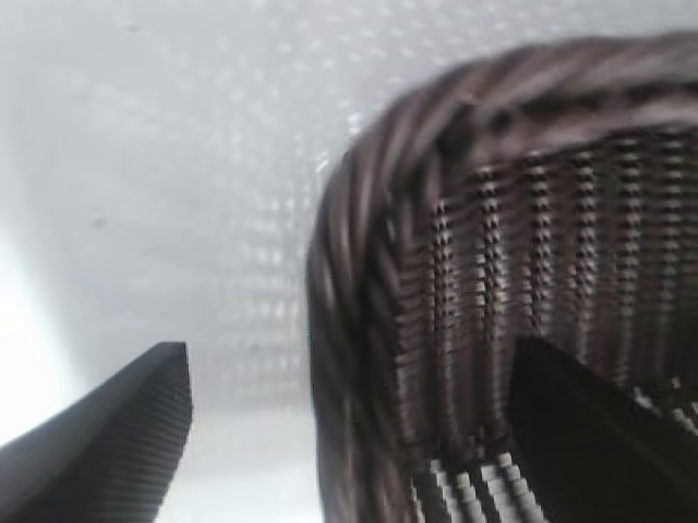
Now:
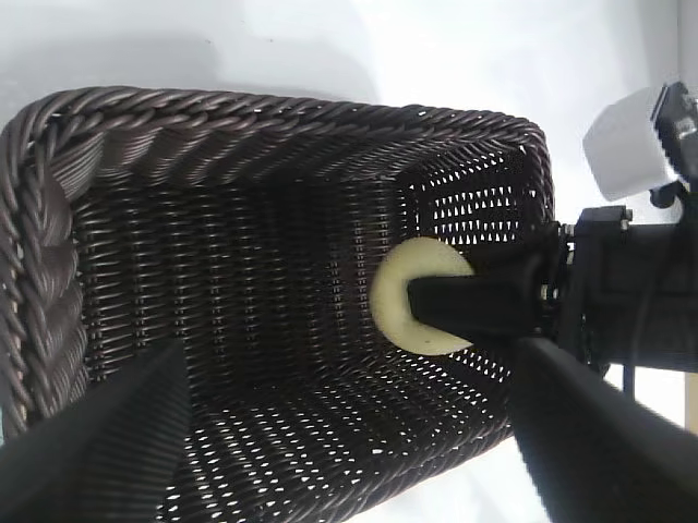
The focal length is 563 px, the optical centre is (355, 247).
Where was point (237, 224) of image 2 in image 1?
[579, 184]
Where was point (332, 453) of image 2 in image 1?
on the gripper
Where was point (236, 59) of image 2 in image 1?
out of view
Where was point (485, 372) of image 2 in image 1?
out of view
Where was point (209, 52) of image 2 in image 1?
out of view
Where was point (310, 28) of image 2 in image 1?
out of view
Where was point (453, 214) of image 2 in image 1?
out of view
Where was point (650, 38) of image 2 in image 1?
out of view
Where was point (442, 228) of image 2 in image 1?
out of view
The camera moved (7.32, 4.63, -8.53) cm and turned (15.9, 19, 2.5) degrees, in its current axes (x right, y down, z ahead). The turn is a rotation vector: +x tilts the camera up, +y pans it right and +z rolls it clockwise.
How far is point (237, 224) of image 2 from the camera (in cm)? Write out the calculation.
In image 1: (579, 184)
Lens distortion: small
With the camera's turn undone = (579, 184) rotated by (-15.9, -19, -2.5) degrees = (382, 336)
Disparity in x = 382 - 237 = 145 px
Pixels from centre = 382 - 355 = 27 px
Depth = (focal length * move right - pixels from centre * move ahead) / disparity = (563 * 7.32 - 27 * (-8.53)) / 145 = (4121.16 - (-230.31)) / 145 = 4351.47 / 145 = 30.0 cm
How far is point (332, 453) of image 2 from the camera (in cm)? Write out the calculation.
In image 1: it moves with the camera, so can't triangulate
Estimated depth ≈ 7.5 cm
